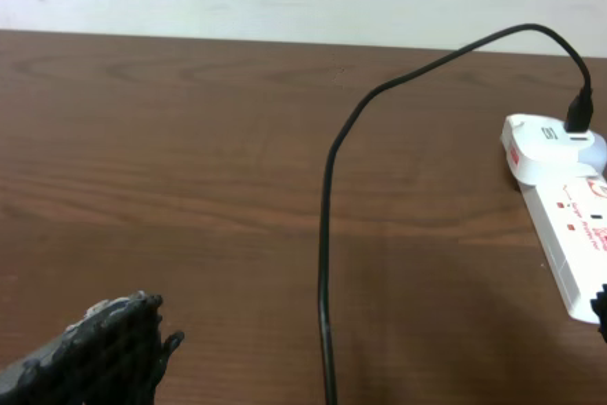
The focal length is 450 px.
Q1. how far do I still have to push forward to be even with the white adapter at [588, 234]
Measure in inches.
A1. Estimated 6.6 in.

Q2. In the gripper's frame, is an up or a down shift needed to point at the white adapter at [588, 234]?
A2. It's down.

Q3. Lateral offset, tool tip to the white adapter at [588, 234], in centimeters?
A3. From here, 14.1 cm right.

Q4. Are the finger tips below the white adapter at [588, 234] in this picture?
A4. Yes.

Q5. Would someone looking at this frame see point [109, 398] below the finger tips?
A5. Yes.

